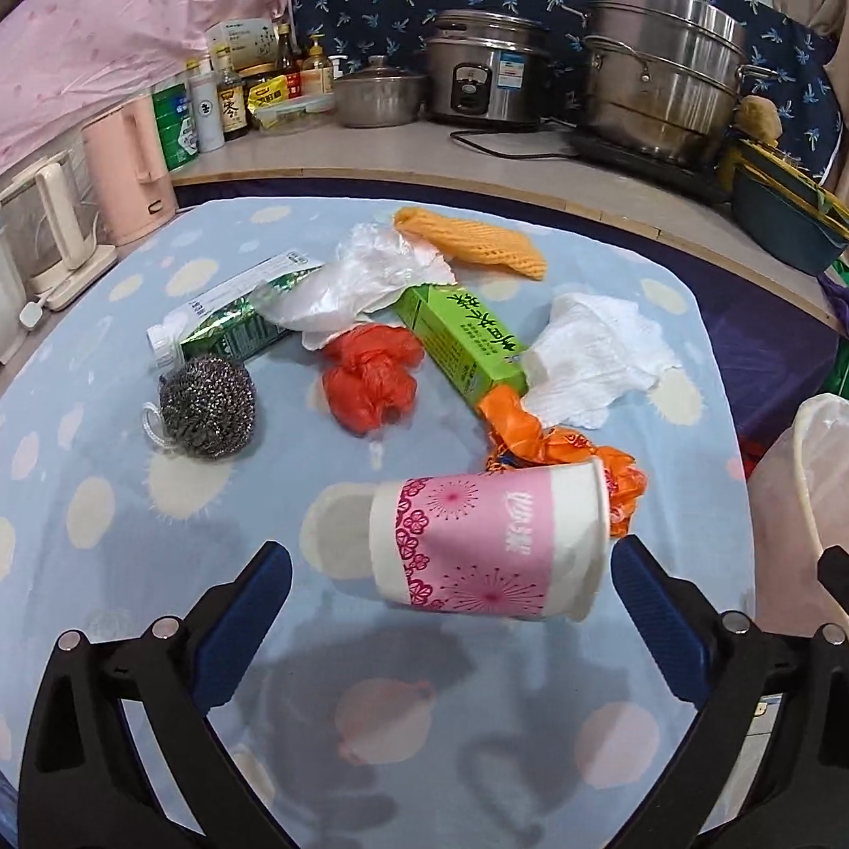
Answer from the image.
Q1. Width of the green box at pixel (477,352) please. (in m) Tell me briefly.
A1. Just about 0.048 m.

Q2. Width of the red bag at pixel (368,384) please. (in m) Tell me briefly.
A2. Just about 0.065 m.

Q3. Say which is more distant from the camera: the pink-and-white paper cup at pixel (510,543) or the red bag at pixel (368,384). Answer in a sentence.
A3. It would be the red bag.

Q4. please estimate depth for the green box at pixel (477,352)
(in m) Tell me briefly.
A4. Roughly 0.224 m from the viewpoint.

